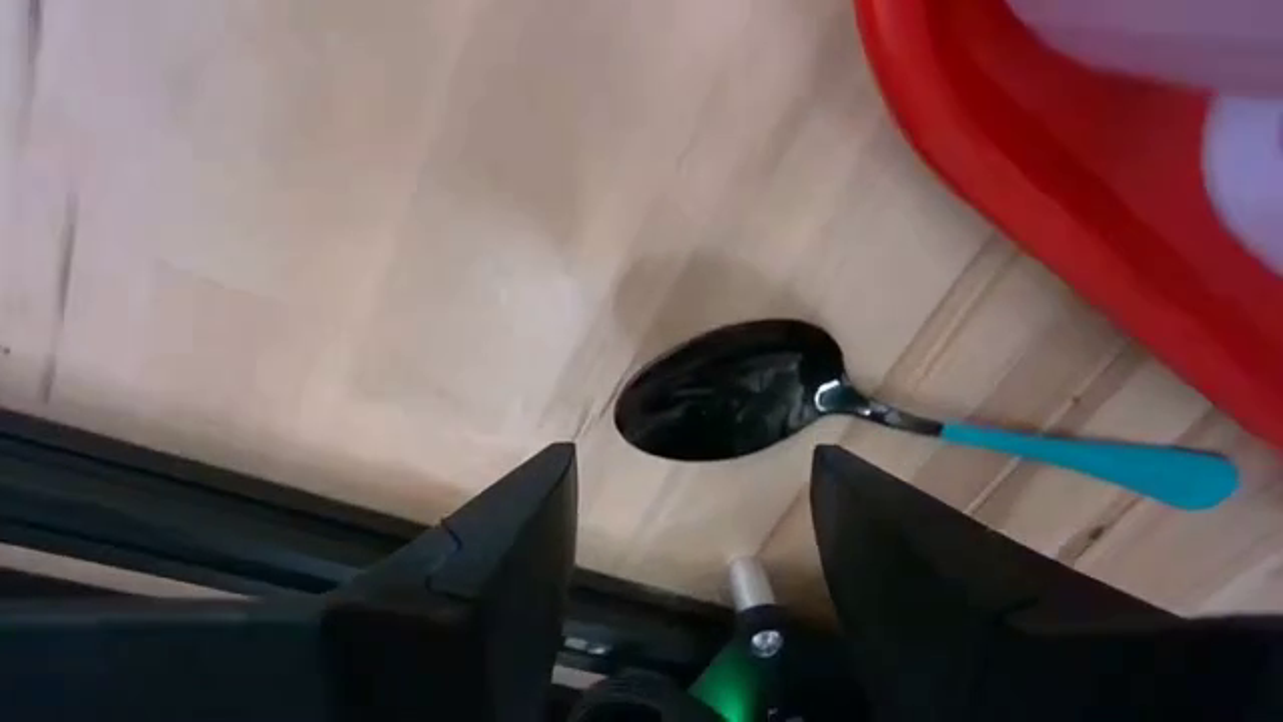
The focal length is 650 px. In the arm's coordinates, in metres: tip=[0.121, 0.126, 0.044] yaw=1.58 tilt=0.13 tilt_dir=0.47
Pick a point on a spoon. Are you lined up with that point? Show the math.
Spoon: pixel (736, 390)
Going straight down, the gripper lands at: (681, 376)
Error right in the image ~ 0.013 m
Error up in the image ~ -0.004 m
Image right, in the arm's axes = (cos(yaw), sin(yaw)) = (cos(1.58), sin(1.58)) = (-0.009, 1.000)
Image up, in the arm's axes = (-sin(yaw), cos(yaw)) = (-1.000, -0.009)
Move = error right * image right + error up * image up = 0.013 * (-0.009, 1.000) + (-0.004) * (-1.000, -0.009) = (0.004, 0.013) m
Target = tip + move = (0.121, 0.126) + (0.004, 0.013) = (0.125, 0.139) m
Length of the move = sqrt(0.004**2 + 0.013**2) = 0.014 m
Lined up (within 0.02 m)? 0.014 < 0.02, so yes
